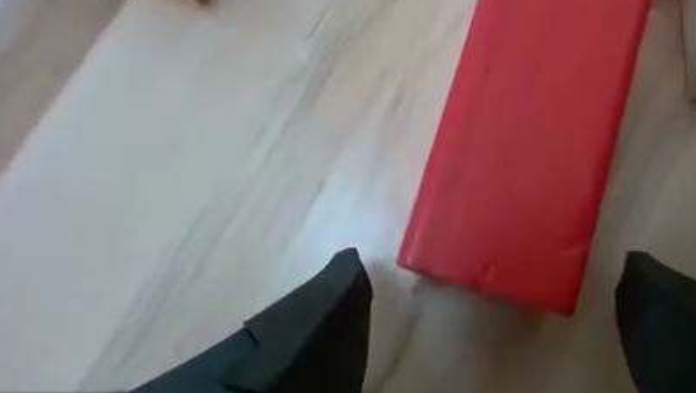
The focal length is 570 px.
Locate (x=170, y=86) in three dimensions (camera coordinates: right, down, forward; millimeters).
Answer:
(-40, -25, 138)

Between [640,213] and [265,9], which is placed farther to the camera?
[265,9]

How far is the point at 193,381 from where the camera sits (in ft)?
0.209

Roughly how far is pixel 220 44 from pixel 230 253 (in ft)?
0.160

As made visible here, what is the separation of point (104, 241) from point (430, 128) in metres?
0.076

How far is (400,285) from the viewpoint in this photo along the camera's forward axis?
0.121m

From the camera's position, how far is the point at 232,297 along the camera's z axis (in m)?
0.127

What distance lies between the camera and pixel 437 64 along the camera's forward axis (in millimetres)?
128

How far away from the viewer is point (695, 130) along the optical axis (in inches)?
4.51

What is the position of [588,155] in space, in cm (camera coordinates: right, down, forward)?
(4.0, -0.7, 9.0)

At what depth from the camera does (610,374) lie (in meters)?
0.110

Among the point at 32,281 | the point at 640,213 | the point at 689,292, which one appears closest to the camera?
the point at 689,292

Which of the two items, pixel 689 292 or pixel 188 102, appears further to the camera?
pixel 188 102

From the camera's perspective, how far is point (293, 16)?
0.447ft

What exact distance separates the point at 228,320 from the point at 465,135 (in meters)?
0.066

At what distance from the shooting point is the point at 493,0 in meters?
0.097

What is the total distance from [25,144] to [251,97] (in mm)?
53

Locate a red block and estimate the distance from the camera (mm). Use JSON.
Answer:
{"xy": [525, 127], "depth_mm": 92}
